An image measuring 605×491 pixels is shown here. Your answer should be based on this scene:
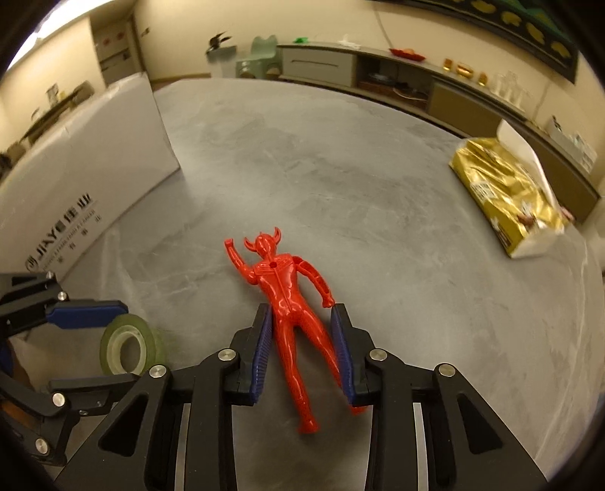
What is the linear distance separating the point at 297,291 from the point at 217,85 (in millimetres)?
594

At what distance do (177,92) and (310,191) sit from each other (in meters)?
0.619

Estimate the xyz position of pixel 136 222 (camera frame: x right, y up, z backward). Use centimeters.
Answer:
(-15.8, 2.7, -18.6)

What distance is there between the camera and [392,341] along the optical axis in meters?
0.121

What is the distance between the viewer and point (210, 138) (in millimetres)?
268

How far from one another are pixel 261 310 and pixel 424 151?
25.7 centimetres

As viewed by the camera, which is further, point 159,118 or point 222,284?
point 159,118

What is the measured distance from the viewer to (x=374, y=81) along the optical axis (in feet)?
3.741

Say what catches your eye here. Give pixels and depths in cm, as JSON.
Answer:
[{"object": "grey table", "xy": [340, 170], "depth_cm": 21.0}, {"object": "tape roll", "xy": [114, 336], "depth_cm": 10.0}]

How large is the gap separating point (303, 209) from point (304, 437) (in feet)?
0.516

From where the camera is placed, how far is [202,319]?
133 millimetres

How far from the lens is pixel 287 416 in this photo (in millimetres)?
100

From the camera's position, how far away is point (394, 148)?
0.769 ft

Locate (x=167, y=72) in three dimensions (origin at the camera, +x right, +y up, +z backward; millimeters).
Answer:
(-2397, 3224, -2785)

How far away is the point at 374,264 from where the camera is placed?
15.1cm

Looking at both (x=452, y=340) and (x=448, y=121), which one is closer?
(x=452, y=340)

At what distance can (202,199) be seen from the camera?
0.640ft

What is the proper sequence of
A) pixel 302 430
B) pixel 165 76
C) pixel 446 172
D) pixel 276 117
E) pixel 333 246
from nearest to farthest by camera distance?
pixel 302 430 → pixel 333 246 → pixel 446 172 → pixel 276 117 → pixel 165 76
